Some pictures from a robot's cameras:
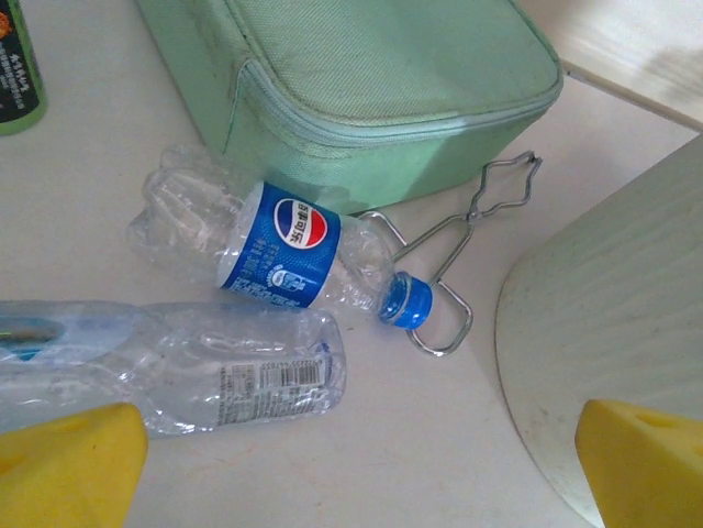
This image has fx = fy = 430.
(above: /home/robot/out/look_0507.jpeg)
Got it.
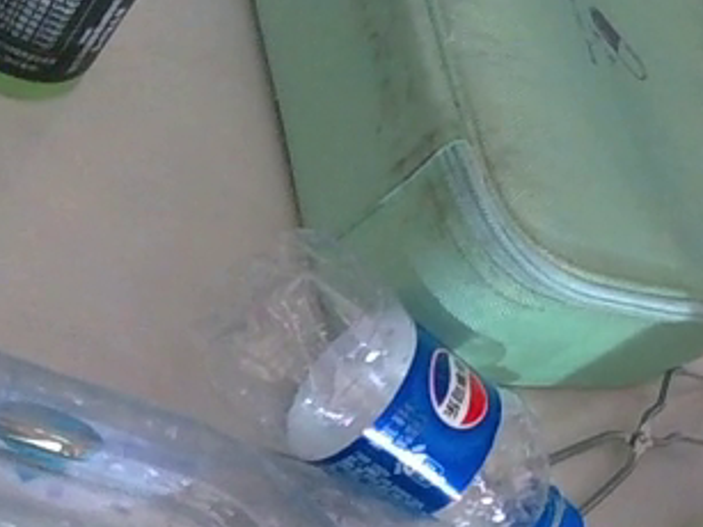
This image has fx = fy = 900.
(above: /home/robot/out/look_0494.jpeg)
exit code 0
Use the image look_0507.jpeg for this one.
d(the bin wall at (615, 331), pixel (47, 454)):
0.224 m
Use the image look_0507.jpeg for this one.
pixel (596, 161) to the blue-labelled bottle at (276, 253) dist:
0.390 m
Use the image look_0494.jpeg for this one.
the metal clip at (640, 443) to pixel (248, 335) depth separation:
0.138 m
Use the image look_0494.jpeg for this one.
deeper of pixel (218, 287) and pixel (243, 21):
pixel (243, 21)
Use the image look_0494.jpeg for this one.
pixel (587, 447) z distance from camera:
0.384 m
